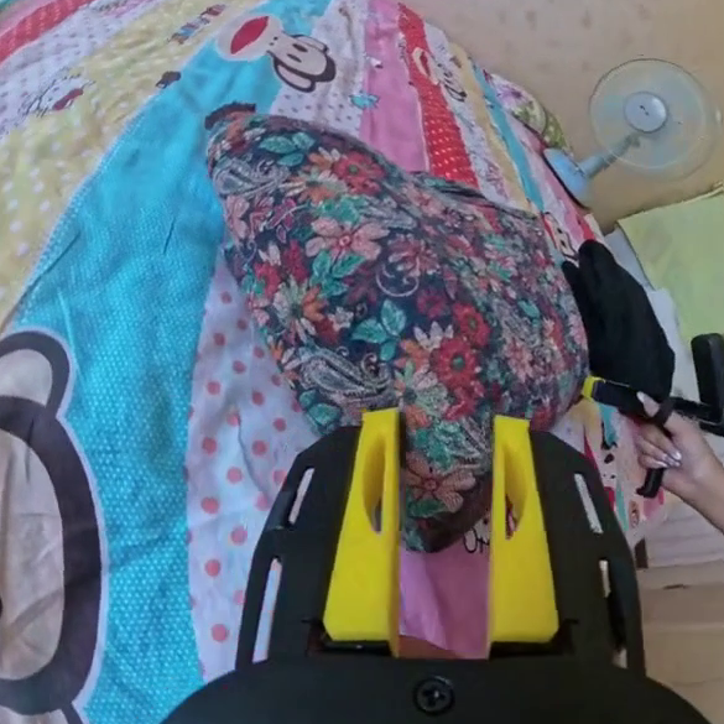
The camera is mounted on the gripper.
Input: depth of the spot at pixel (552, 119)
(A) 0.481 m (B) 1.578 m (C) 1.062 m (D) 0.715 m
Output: C
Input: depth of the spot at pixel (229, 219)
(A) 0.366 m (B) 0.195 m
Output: B
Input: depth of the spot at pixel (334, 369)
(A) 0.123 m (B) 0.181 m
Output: B
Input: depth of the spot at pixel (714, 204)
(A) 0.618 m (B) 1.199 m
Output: B
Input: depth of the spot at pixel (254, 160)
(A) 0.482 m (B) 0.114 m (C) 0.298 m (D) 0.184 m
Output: D
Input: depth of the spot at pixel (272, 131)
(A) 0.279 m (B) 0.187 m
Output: B
